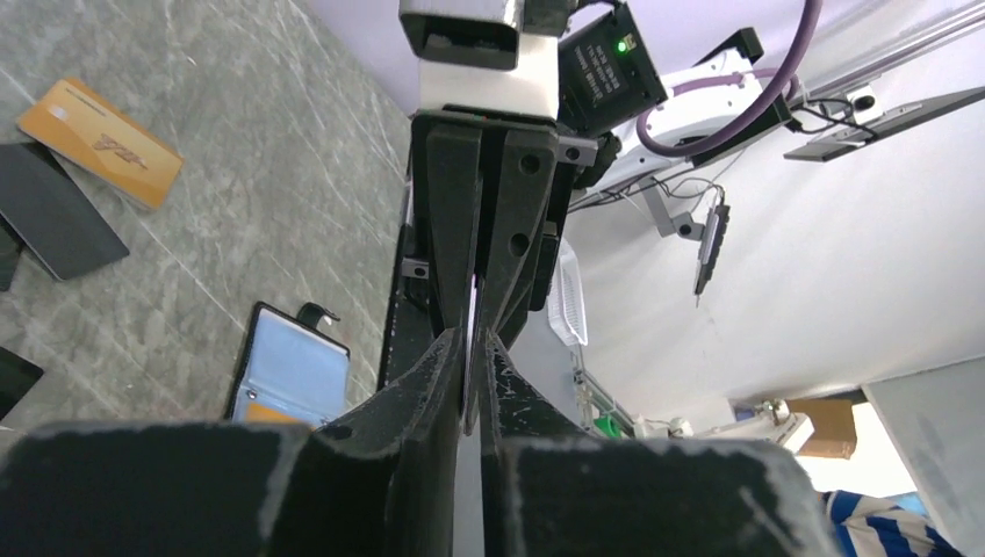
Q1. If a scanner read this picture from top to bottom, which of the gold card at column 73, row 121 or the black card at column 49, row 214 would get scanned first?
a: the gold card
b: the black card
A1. a

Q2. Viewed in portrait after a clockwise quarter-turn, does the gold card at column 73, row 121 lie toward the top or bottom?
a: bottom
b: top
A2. b

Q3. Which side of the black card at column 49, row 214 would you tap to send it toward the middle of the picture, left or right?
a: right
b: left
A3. b

